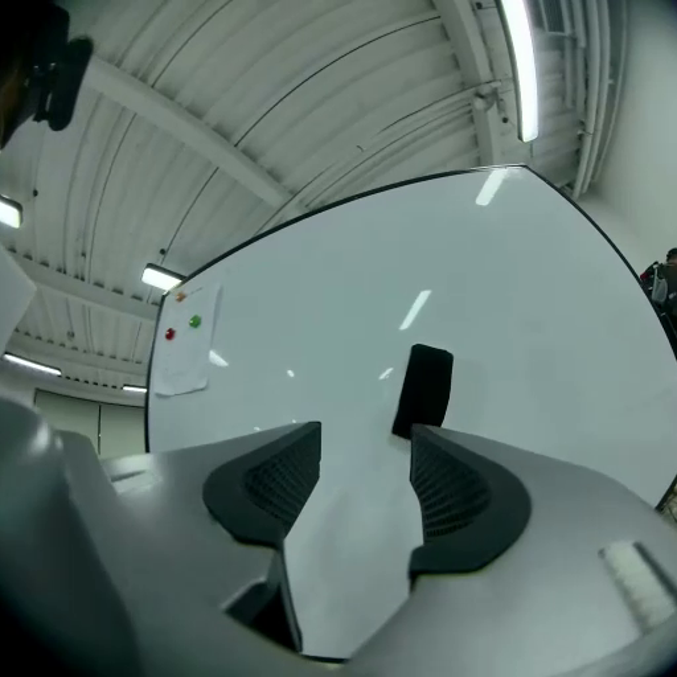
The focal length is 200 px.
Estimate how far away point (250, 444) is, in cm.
6.4
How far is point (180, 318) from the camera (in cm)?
38.2
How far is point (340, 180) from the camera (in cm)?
131.4
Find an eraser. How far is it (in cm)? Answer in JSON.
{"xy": [426, 392], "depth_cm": 20.7}
